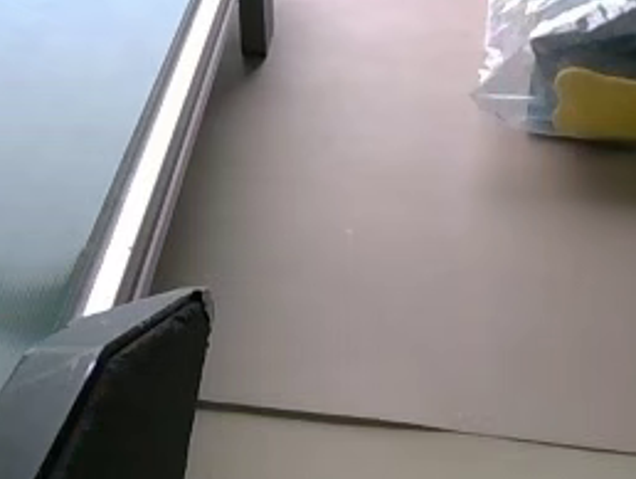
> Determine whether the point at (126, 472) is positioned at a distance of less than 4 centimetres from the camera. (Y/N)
N
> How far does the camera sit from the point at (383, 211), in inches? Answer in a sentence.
The distance between the lens and the point at (383, 211) is 15.1 inches.
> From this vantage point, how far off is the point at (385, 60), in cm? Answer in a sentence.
From the lens, the point at (385, 60) is about 50.0 centimetres away.
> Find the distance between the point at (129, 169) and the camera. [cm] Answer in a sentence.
The distance between the lens and the point at (129, 169) is 27.7 centimetres.
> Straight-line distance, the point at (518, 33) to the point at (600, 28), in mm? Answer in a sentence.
As the crow flies, the point at (518, 33) to the point at (600, 28) is 37 millimetres.
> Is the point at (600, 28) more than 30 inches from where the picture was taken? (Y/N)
N
